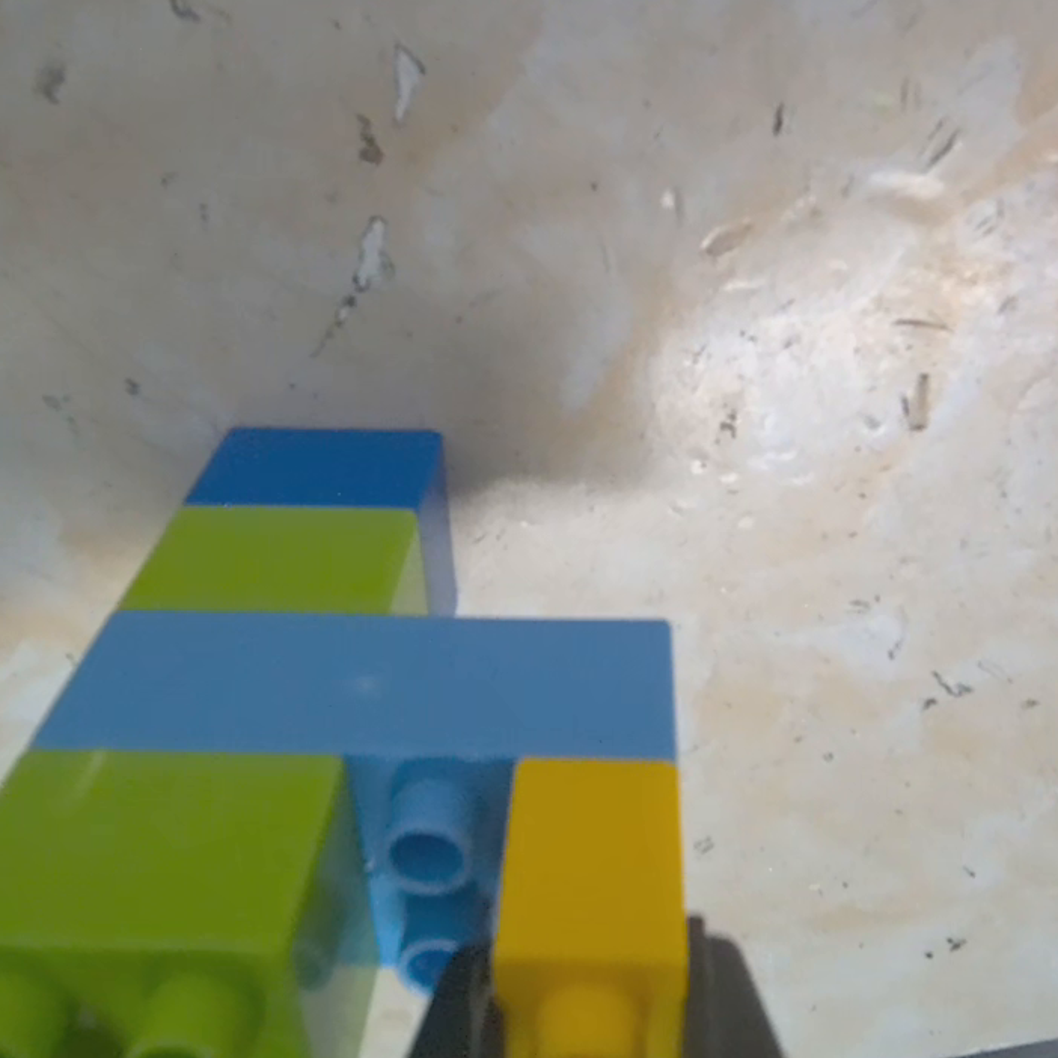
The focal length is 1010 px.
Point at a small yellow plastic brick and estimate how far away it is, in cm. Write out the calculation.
Pixel: (596, 942)
Edges: (498, 993), (683, 997)
Span in pixels = √((683 - 498)² + (997 - 993)²) = 185 px
Physical span ≈ 1.4 cm
Distance = focal length · physical span / span in pixels = 1010 · 1.4 / 185 = 7.6 cm
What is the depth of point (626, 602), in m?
0.163
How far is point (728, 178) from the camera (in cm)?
13.1
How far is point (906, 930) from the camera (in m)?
0.198
